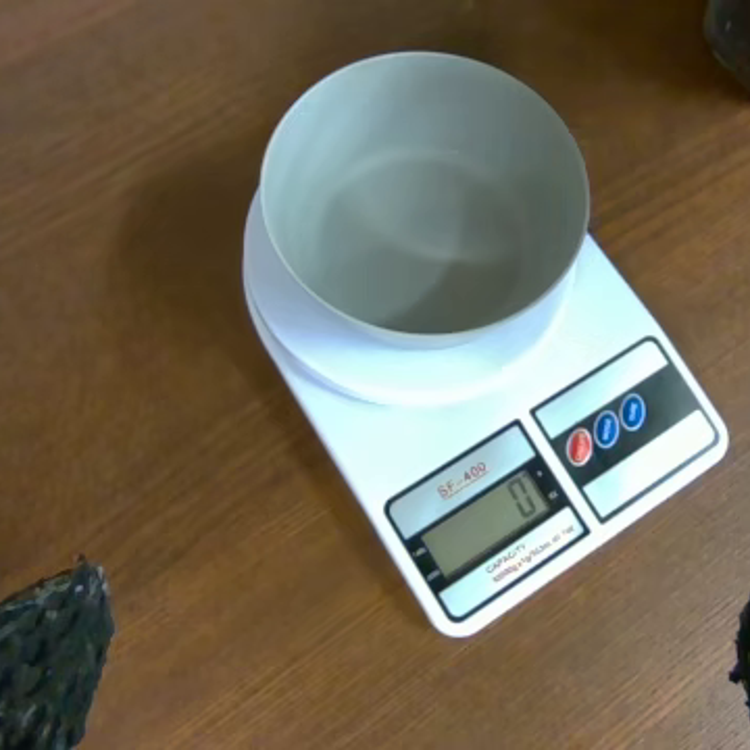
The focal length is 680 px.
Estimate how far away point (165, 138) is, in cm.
34.6
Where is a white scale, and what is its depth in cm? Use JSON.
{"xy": [515, 438], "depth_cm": 28.5}
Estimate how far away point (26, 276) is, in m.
0.317
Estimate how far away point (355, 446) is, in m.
0.277
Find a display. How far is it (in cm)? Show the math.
Location: (503, 511)
Edges: (432, 558), (536, 488)
Span in pixels = sqrt((536 - 432)**2 + (558 - 488)**2) = 125 px
Physical span ~ 5.1 cm
Depth = focal length * physical span / span in pixels = 680 * 5.1 / 125 = 27.7 cm
